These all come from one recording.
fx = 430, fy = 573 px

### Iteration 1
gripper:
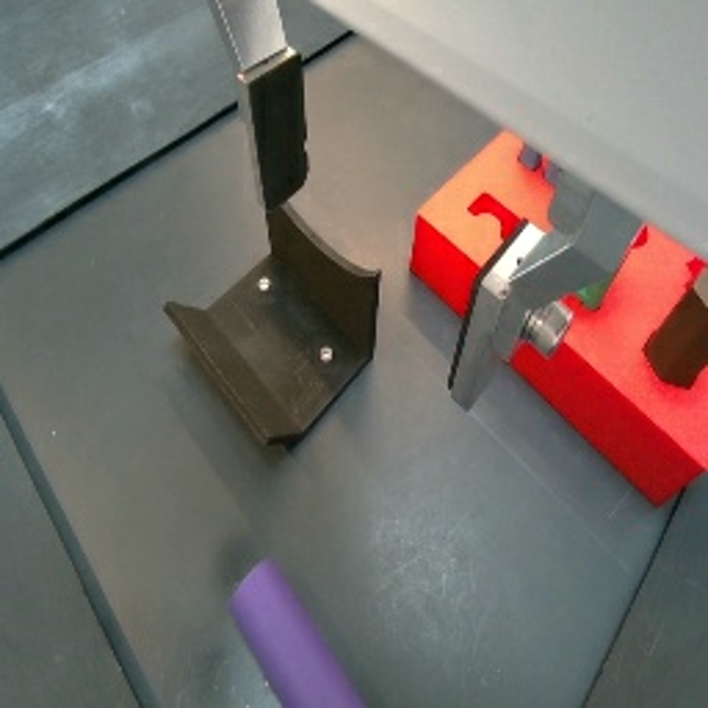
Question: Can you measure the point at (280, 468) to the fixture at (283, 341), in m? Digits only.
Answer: 0.08

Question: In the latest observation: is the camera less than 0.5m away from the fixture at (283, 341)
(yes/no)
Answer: Yes.


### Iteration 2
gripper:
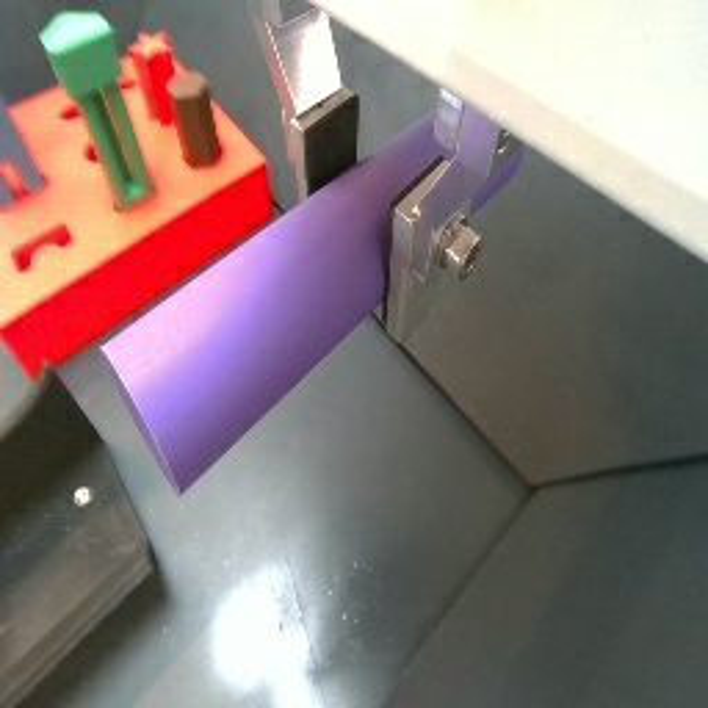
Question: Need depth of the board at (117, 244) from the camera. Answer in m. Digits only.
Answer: 0.33

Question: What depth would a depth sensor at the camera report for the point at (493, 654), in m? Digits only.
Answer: 0.21

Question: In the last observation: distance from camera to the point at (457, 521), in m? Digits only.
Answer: 0.28

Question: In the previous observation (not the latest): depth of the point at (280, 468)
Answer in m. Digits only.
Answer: 0.30

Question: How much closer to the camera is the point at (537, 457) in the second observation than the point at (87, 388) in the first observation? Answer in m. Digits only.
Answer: 0.05

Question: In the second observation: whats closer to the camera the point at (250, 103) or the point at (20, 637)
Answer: point at (20, 637)

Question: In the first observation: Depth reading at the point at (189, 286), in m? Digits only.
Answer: 0.37

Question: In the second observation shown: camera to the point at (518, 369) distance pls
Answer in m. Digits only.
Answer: 0.28

